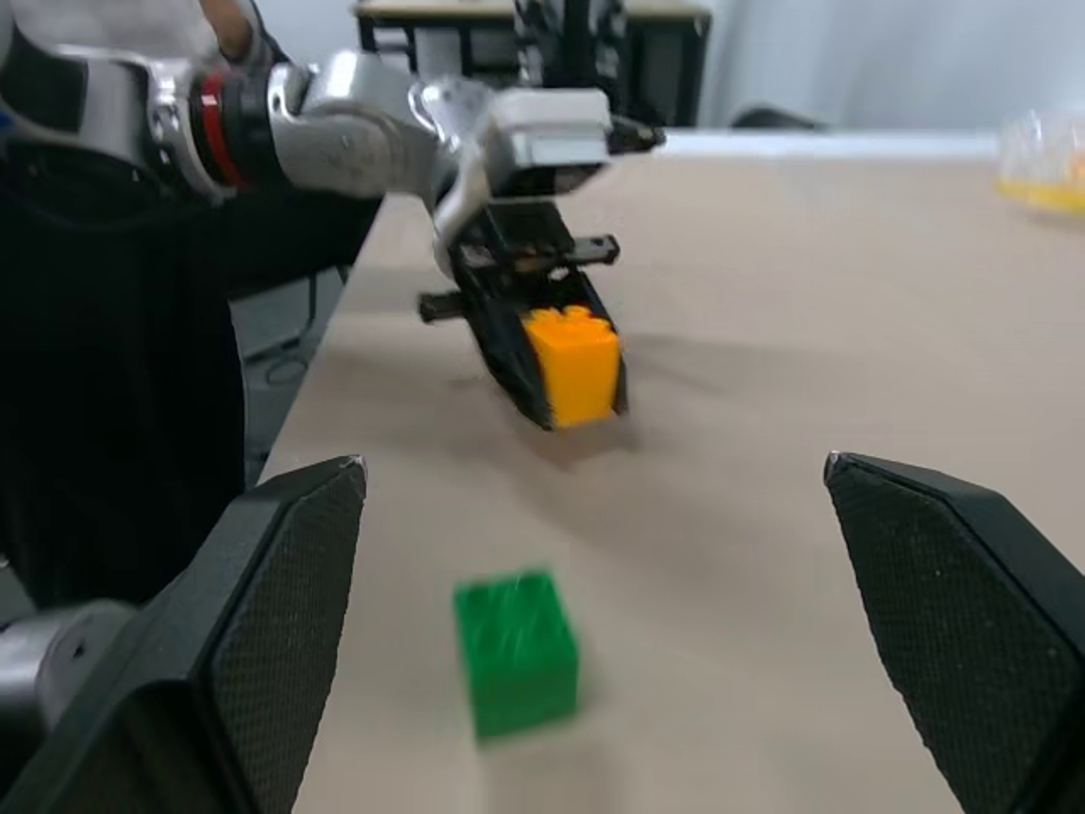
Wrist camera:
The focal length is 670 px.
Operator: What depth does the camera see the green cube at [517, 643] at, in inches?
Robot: roughly 6.9 inches
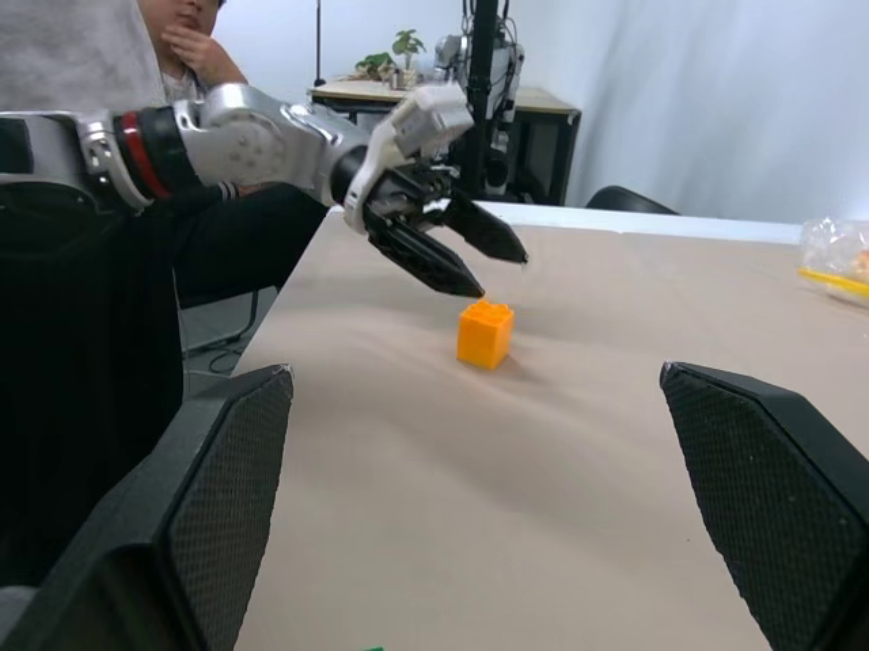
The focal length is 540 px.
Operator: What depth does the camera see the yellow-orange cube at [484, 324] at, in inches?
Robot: roughly 14.5 inches
